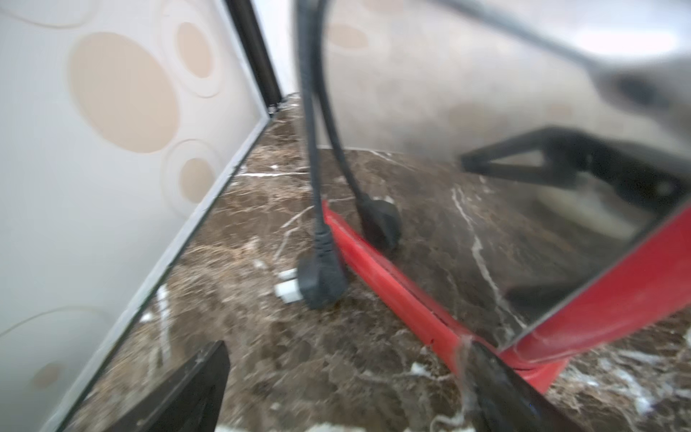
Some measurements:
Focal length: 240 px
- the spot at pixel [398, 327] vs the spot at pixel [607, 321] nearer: the spot at pixel [607, 321]
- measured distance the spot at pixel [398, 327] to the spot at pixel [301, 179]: 183 mm
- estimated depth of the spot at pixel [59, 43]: 196 mm
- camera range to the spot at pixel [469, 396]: 90 mm
